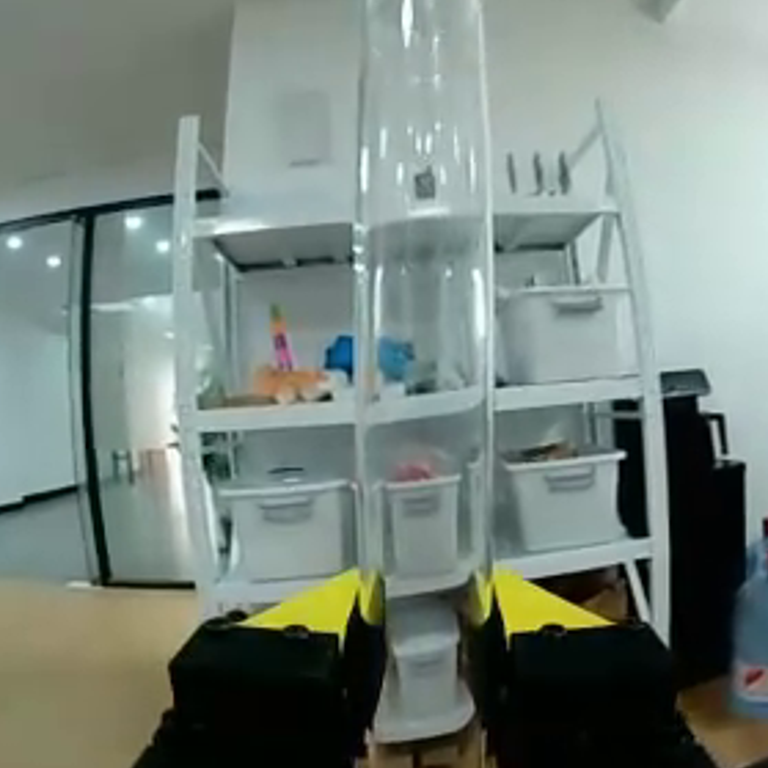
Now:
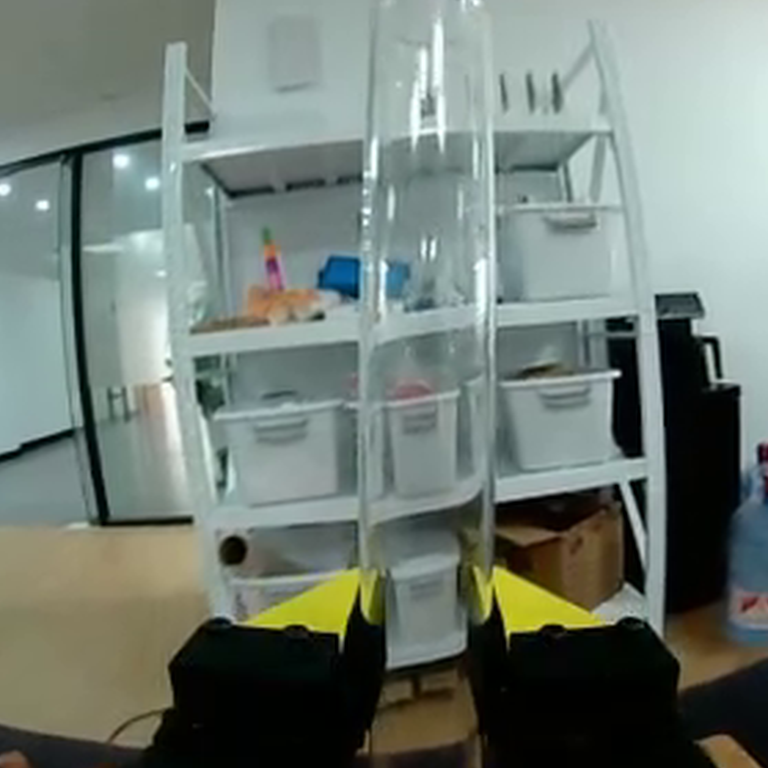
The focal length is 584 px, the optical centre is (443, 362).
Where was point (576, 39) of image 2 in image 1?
[583, 118]
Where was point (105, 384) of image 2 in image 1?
[111, 444]
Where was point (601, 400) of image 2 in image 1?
[606, 481]
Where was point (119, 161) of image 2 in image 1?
[131, 222]
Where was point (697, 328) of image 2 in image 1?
[703, 405]
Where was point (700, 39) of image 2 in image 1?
[706, 113]
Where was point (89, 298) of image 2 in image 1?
[97, 356]
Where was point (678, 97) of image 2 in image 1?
[684, 172]
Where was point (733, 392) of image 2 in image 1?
[738, 469]
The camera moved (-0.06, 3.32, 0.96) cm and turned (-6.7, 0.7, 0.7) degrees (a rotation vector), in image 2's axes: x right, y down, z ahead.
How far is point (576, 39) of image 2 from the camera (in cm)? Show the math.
Match in image 1: (583, 118)
Lens distortion: too large to triangulate
Depth by eye ≈ 183.1 cm
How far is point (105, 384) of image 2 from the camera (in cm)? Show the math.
Match in image 1: (111, 444)
Lens distortion: too large to triangulate
Depth by eye ≈ 301.0 cm
